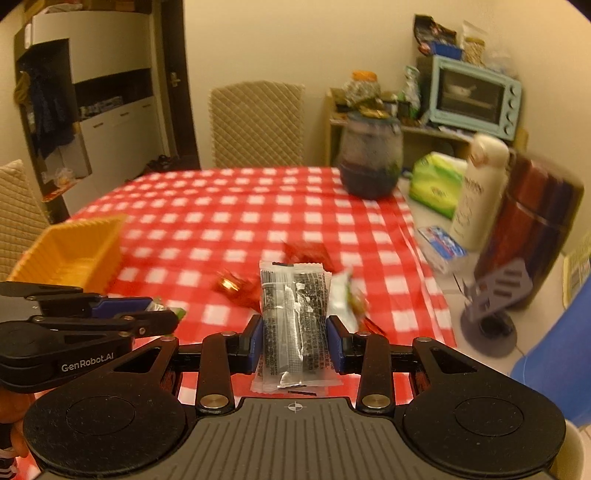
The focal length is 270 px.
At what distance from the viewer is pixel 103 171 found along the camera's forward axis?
6.469 ft

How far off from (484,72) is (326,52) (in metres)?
0.737

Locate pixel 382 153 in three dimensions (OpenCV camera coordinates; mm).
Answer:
(158, -184, 459)

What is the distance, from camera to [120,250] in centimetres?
37.9

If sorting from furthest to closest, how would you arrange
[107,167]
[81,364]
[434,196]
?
[107,167] > [434,196] > [81,364]

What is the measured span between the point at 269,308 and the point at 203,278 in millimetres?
244

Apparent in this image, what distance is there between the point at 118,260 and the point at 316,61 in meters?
1.243

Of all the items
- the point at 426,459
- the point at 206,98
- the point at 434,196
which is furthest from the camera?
the point at 206,98

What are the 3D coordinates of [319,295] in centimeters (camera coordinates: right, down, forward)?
(1.3, 2.2, 14.6)

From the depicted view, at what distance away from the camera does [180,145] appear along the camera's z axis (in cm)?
303.3

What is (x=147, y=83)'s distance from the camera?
235.8cm

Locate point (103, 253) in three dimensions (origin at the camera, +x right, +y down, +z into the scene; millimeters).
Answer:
(-258, -2, 306)

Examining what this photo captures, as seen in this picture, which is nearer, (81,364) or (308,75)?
(81,364)

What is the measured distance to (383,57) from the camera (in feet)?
3.378

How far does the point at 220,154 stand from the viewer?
1.191 metres

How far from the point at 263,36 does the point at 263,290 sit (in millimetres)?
1408

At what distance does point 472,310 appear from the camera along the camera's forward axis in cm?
25.6

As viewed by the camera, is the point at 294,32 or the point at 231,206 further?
the point at 294,32

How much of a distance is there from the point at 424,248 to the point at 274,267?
0.971ft

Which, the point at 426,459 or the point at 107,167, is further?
the point at 107,167

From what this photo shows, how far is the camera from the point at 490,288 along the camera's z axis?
0.827 feet

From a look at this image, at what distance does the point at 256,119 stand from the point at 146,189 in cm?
68.5

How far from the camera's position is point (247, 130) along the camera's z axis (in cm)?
112.9
